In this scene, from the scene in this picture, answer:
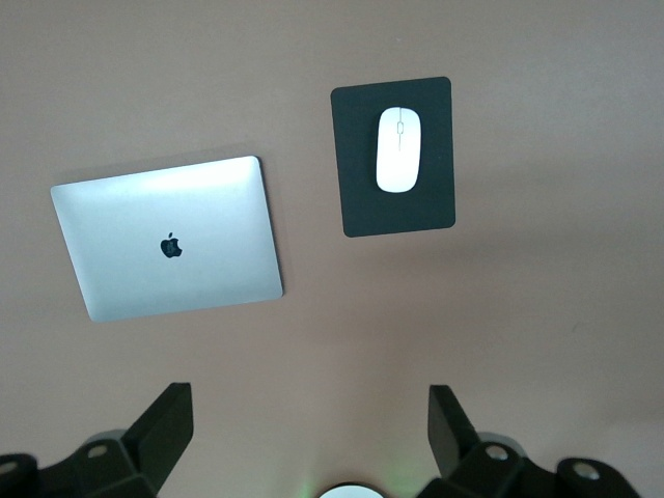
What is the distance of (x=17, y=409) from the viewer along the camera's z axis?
66.8 centimetres

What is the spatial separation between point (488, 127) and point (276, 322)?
0.424m

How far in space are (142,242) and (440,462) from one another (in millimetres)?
564

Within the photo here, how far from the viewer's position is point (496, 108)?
1.817ft

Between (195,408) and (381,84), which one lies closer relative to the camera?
(381,84)

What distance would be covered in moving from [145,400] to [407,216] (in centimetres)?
52.2

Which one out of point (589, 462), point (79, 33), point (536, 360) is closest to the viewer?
point (589, 462)

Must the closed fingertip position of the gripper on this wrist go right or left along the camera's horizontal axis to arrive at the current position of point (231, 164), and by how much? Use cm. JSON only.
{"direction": "left", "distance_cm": 13.5}

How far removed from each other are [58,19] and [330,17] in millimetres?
358

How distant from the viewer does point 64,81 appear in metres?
0.545

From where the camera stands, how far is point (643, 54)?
1.762 ft

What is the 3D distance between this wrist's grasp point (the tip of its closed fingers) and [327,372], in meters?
0.506

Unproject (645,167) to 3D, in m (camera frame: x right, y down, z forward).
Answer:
(0.447, -0.124, 0.573)

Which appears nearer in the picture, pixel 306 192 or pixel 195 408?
pixel 306 192

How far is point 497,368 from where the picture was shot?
65.2 cm

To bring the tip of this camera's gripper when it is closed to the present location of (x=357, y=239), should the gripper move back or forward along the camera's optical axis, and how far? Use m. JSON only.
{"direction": "forward", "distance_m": 0.435}

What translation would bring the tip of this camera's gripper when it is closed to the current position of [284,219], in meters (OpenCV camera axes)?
(-0.064, -0.112, 0.427)

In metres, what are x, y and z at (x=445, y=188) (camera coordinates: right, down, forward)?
(0.159, -0.094, 0.580)

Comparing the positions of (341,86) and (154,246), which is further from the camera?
(154,246)

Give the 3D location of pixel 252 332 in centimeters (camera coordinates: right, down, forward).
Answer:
(-13.1, 12.5, 63.5)

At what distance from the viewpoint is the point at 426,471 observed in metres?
0.701

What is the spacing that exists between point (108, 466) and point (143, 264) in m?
0.554

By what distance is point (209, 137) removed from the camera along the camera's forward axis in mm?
563

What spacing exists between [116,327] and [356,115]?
49.1cm

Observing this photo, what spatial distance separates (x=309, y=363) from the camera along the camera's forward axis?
0.649 m

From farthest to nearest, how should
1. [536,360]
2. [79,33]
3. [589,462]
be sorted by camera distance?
[536,360] > [79,33] > [589,462]

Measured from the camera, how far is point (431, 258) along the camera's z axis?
23.87 inches
